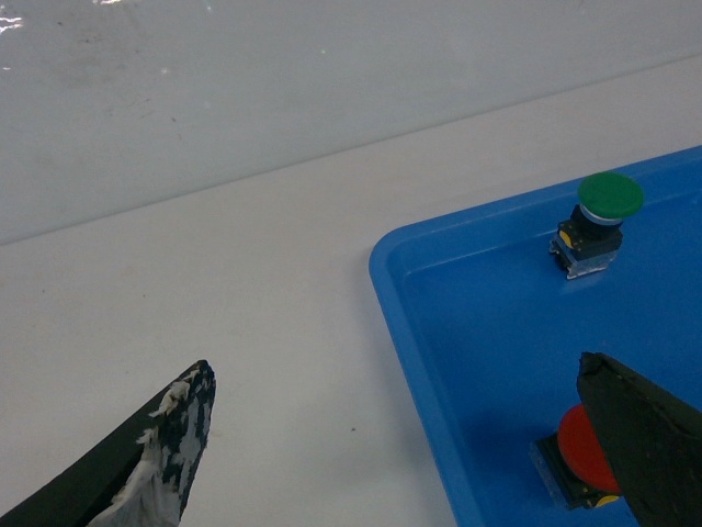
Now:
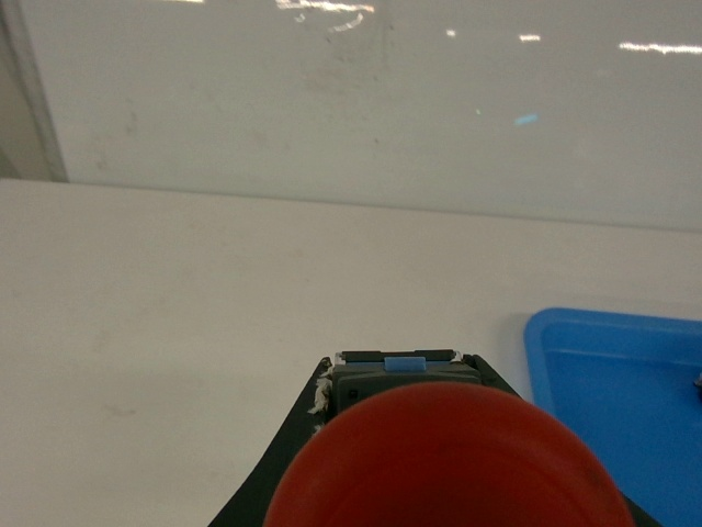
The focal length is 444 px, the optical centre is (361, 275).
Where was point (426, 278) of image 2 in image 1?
[271, 245]
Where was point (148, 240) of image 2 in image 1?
out of view
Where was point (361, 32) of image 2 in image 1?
[92, 3]
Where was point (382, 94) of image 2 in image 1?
[154, 67]
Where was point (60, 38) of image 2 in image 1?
out of view
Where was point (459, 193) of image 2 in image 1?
[287, 145]
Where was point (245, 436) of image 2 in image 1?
hidden
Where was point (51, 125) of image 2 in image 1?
out of view
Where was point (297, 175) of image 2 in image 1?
[108, 184]
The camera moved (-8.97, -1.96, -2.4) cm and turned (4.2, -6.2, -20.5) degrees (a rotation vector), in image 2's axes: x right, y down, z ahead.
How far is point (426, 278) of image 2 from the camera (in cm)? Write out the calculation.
In image 1: (271, 245)
Lens distortion: small
With the camera's turn undone = (271, 245) rotated by (-4.2, 6.2, 20.5) degrees = (330, 257)
Disparity in x = 330 - 426 = -96 px
Pixels from centre = 330 - 361 = -31 px
Depth = (focal length * move right - pixels from centre * move ahead) / disparity = (444 * (-8.97) - (-31) * (-2.4)) / (-96) = (-3982.68 - 74.4) / (-96) = -4057.08 / (-96) = 42.3 cm
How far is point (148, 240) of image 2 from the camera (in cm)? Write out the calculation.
In image 1: out of view, so can't triangulate
Depth ≈ 44.5 cm
